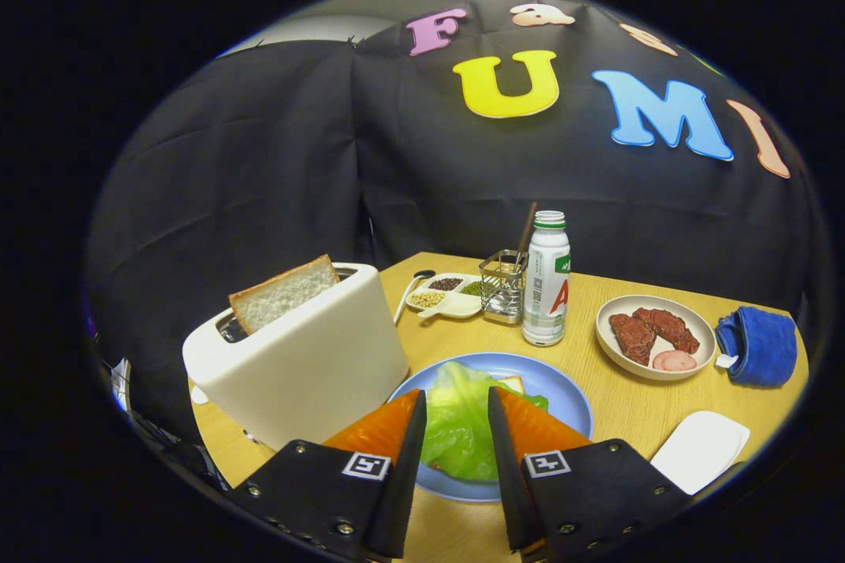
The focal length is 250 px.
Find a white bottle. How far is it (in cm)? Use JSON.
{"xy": [545, 281], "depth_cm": 30.5}
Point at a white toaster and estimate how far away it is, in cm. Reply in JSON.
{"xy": [296, 371], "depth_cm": 15.3}
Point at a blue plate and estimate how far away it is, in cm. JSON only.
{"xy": [566, 395], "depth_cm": 22.4}
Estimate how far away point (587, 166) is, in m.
0.480
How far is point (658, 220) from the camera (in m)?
0.443
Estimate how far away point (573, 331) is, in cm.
37.2
